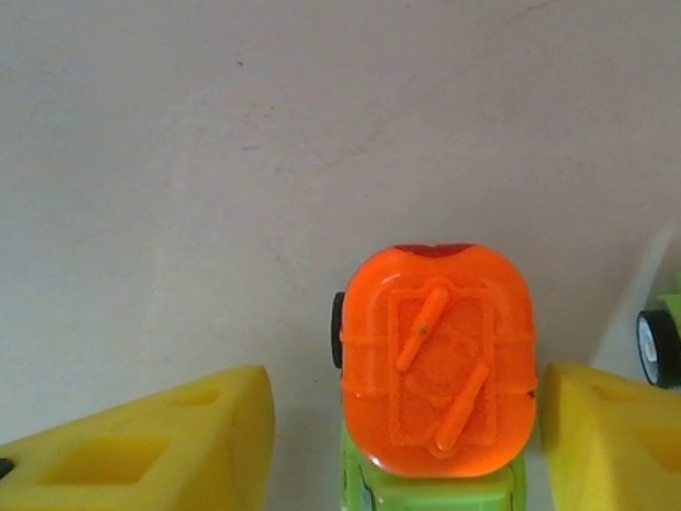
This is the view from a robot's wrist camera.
Question: Tell me the width of the orange-topped car @ (433, 337) in the real world.
(1) 13 millimeters
(2) 25 millimeters
Answer: (2)

Question: Tell me the distance from the viewpoint to the orange-topped car @ (433, 337).
(1) 73 millimeters
(2) 50 millimeters
Answer: (1)

